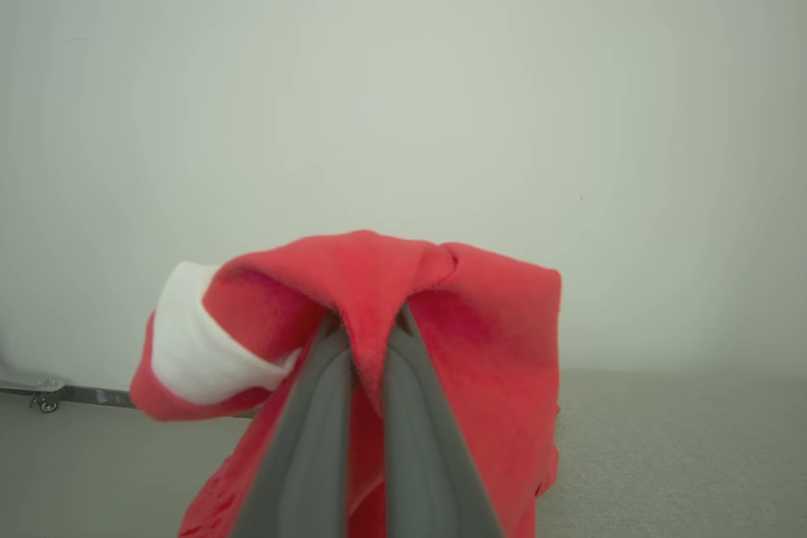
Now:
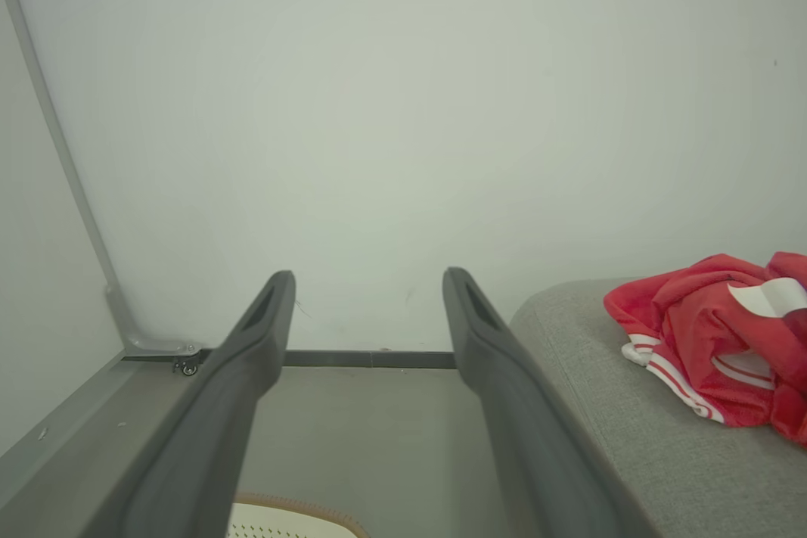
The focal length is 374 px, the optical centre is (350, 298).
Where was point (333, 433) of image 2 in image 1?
[183, 485]
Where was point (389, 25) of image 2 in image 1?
[270, 130]
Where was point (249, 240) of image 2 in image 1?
[128, 286]
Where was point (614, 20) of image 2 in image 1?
[443, 163]
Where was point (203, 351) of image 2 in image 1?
[67, 388]
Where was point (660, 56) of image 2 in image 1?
[476, 195]
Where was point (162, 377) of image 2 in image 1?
[18, 412]
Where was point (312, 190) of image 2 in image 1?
[193, 251]
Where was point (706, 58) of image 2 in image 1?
[509, 202]
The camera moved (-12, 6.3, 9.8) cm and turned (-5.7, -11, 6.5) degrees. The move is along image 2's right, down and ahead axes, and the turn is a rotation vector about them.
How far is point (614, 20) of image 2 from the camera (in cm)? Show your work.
In image 1: (443, 163)
Lens distortion: too large to triangulate
Depth ≈ 52.7 cm
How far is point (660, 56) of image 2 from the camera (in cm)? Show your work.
In image 1: (476, 195)
Lens distortion: too large to triangulate
Depth ≈ 53.3 cm
